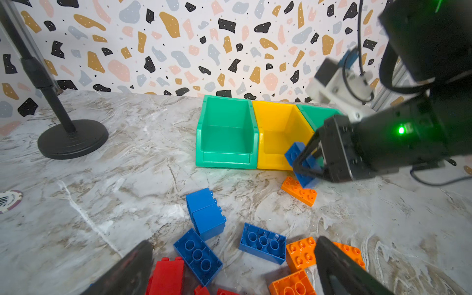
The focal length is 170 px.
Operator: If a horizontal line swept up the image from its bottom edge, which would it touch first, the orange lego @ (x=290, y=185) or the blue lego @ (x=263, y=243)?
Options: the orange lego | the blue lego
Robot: the blue lego
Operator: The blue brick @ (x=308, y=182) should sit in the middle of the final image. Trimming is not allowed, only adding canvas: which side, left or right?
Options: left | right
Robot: right
